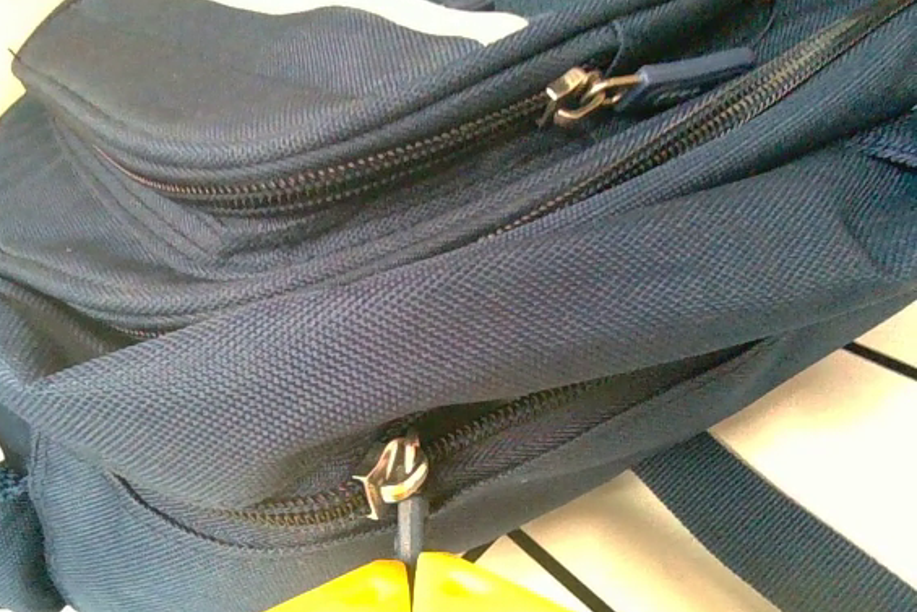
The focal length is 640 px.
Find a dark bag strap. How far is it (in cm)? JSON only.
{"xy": [839, 594], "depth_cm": 13.1}
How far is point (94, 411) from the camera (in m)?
0.096
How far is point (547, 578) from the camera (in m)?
0.164
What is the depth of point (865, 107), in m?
0.114
